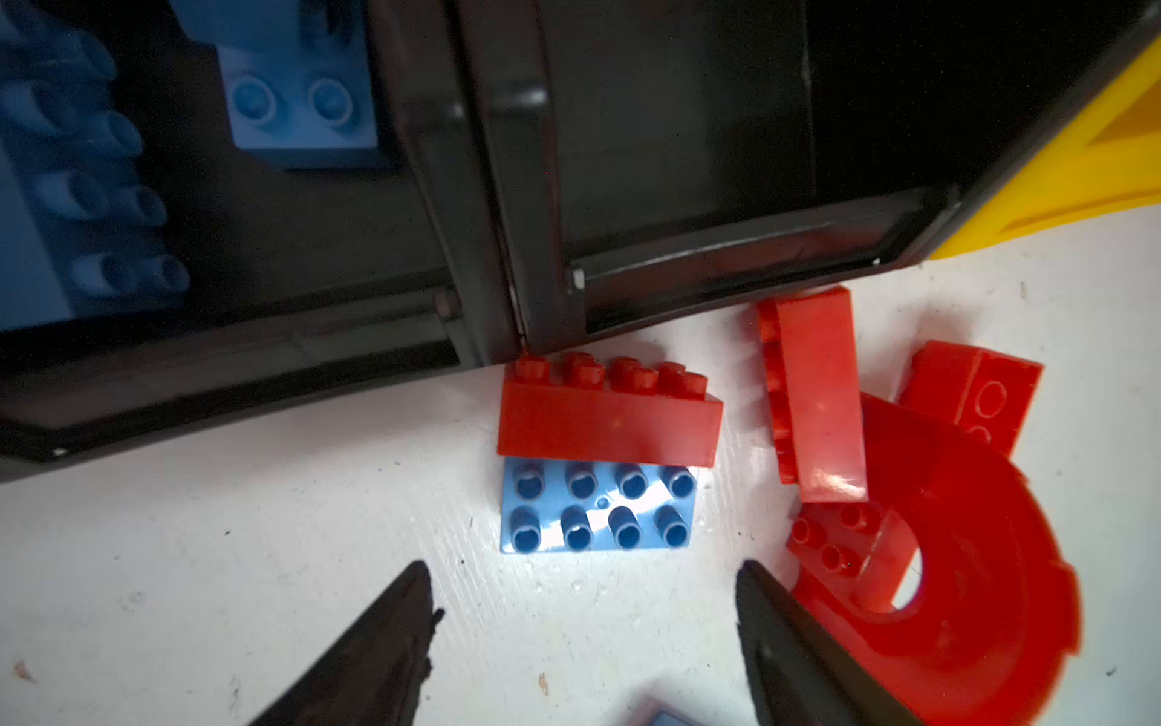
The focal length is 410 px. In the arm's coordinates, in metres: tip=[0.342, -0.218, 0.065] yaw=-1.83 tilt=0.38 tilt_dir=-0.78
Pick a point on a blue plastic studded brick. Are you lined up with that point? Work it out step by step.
Blue plastic studded brick: at (574, 505)
Going straight down, the gripper lands at: (562, 516)
Offset right in the picture ≈ 0.004 m
Offset up in the picture ≈ 0.002 m
Picture right, in the arm's axes = (cos(yaw), sin(yaw)) = (cos(-1.83), sin(-1.83)) = (-0.256, -0.967)
Picture up, in the arm's axes = (-sin(yaw), cos(yaw)) = (0.967, -0.256)
Move = offset right × picture right + offset up × picture up = 0.004 × (-0.256, -0.967) + 0.002 × (0.967, -0.256) = (0.001, -0.004) m
New position = tip + move = (0.342, -0.218) + (0.001, -0.004) = (0.343, -0.222) m
Length of the move = √(0.001² + (-0.004)²) = 0.004 m
Lined up (within 0.02 m)? 0.004 < 0.02, so yes
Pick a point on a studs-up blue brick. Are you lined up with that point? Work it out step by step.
Studs-up blue brick: at (292, 51)
Going straight down, the gripper lands at: (562, 516)
Offset right in the picture ≈ -0.062 m
Offset up in the picture ≈ 0.115 m
Picture right, in the arm's axes = (cos(yaw), sin(yaw)) = (cos(-1.83), sin(-1.83)) = (-0.256, -0.967)
Picture up, in the arm's axes = (-sin(yaw), cos(yaw)) = (0.967, -0.256)
Move = offset right × picture right + offset up × picture up = -0.062 × (-0.256, -0.967) + 0.115 × (0.967, -0.256) = (0.127, 0.031) m
New position = tip + move = (0.342, -0.218) + (0.127, 0.031) = (0.469, -0.187) m
Length of the move = √(0.127² + 0.031²) = 0.131 m
Lined up (within 0.02 m)? 0.131 ≥ 0.02, so no
